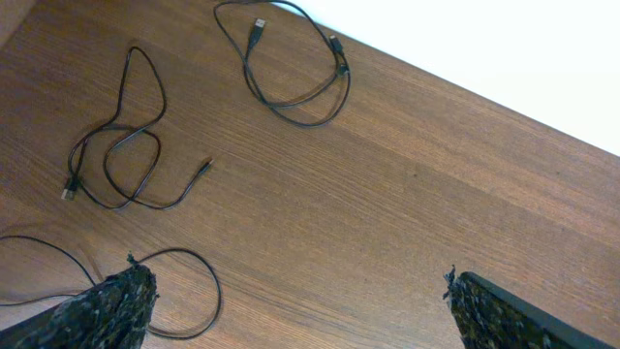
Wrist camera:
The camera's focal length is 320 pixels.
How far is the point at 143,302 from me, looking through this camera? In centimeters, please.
Maybe 9.0 centimeters.
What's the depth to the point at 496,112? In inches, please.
It's roughly 19.9 inches from the lens.
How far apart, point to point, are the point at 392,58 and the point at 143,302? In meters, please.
Approximately 0.507 meters.
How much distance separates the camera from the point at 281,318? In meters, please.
I'd estimate 0.410 meters.
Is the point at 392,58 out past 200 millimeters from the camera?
yes
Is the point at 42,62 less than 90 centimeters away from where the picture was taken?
yes
